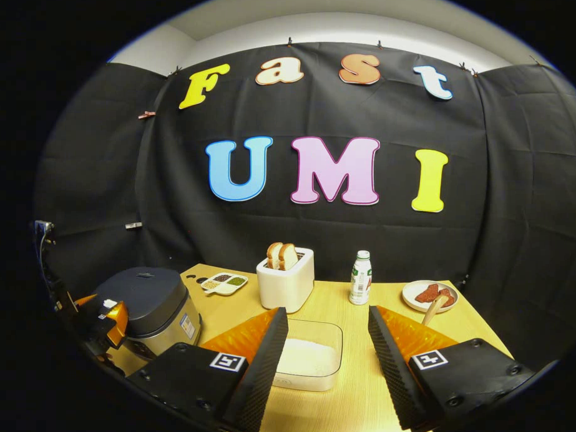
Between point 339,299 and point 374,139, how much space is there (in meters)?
0.731

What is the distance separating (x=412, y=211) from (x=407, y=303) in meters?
0.447

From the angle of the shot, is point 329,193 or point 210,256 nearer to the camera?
point 329,193

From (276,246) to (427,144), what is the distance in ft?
2.619

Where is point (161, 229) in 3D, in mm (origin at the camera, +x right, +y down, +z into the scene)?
(-702, 75, 935)

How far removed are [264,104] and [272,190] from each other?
0.479 m

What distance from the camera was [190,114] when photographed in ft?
2.859

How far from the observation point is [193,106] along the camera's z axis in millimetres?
862

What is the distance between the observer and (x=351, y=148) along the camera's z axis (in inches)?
29.94

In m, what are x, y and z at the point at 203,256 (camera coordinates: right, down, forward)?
(-0.450, 0.233, 0.960)

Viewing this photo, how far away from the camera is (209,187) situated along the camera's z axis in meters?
0.915

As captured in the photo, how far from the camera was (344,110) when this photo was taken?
0.748 metres

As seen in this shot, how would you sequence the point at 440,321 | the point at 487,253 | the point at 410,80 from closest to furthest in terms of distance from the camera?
the point at 440,321, the point at 487,253, the point at 410,80

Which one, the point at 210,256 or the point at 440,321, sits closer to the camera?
the point at 440,321

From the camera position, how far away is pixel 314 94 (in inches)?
30.20

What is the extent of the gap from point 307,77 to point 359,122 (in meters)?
0.394

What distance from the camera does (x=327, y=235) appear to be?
82.3 centimetres

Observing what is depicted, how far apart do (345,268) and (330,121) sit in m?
0.739

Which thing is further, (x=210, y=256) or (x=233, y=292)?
(x=210, y=256)

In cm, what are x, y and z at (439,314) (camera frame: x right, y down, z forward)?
(43.5, 34.0, 39.9)

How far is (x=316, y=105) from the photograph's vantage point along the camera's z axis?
0.771m

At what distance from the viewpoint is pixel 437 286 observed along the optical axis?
526 millimetres

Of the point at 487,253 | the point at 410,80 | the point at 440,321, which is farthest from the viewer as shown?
the point at 410,80
